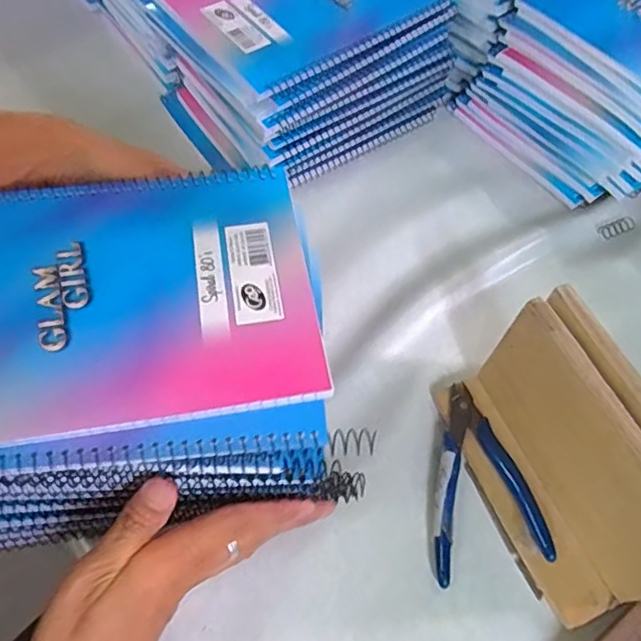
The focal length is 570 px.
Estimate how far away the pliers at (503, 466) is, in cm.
36.6
